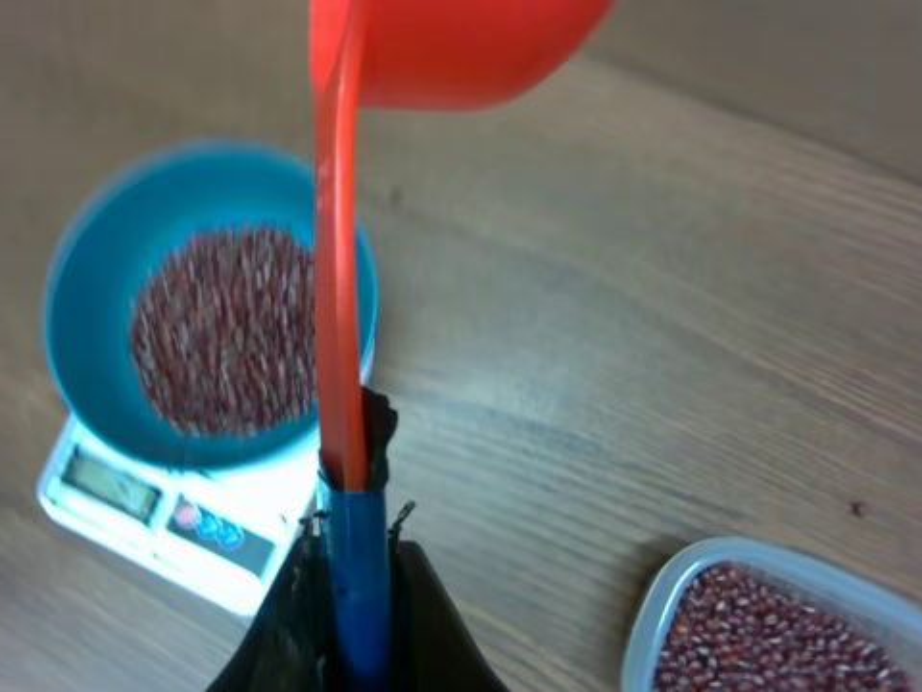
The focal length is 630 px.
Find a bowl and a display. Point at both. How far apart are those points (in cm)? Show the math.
Bowl: pixel (206, 185), depth ≈ 34.6 cm
Display: pixel (91, 477), depth ≈ 37.5 cm
Gap in the image plane ≈ 18.6 cm
Depth gap = 37.5 - 34.6 = 2.9 cm
Straight-line distance = sqrt(gap in the image plane^2 + depth gap^2) = sqrt(18.6^2 + 2.9^2) = 18.8 cm
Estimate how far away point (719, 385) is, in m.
0.385
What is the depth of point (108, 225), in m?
0.335
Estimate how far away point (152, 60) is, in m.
0.459
